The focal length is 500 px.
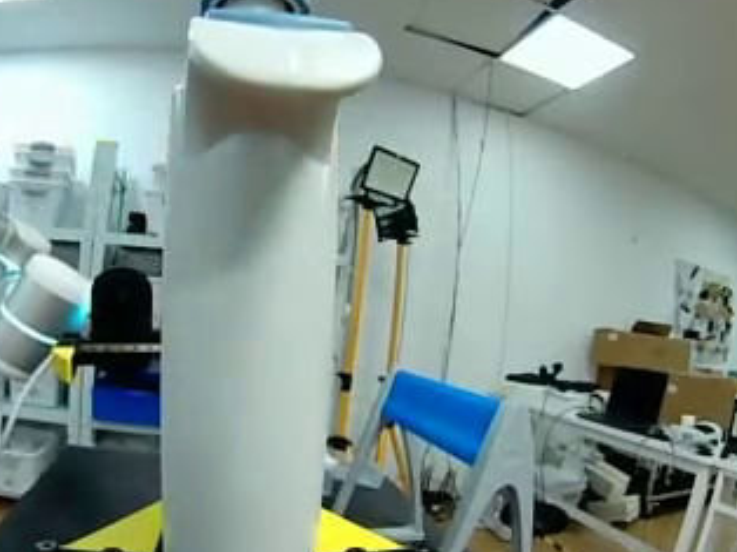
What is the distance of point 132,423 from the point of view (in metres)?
1.879

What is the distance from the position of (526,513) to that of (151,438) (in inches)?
88.59

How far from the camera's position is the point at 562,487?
2681mm

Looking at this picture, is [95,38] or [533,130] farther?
[533,130]

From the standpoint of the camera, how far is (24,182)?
1857 mm

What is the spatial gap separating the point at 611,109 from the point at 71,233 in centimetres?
335.8

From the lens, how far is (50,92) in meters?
2.348

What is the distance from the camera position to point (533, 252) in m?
3.327

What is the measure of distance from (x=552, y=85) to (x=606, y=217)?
1.225 metres

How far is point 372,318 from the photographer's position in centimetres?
284.5

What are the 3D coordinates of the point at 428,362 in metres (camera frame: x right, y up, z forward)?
(0.374, -0.513, 2.976)

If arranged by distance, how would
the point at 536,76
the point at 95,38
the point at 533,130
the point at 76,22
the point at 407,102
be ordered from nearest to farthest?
the point at 76,22 < the point at 95,38 < the point at 536,76 < the point at 407,102 < the point at 533,130

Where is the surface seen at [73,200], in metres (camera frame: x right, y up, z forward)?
(-1.448, 0.415, 2.155)

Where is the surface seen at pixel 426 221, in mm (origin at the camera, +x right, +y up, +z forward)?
(360, 331, 3036)

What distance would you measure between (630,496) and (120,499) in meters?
3.061

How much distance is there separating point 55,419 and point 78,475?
1447mm

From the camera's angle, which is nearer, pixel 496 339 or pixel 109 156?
pixel 109 156

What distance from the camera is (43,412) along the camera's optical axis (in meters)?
1.829

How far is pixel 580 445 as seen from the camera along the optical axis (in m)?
3.134

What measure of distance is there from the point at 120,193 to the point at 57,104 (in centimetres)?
74.9

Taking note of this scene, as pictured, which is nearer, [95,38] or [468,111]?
[95,38]

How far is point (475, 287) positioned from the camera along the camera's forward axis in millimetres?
3150

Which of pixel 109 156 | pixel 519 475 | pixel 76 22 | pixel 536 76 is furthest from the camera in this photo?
pixel 536 76
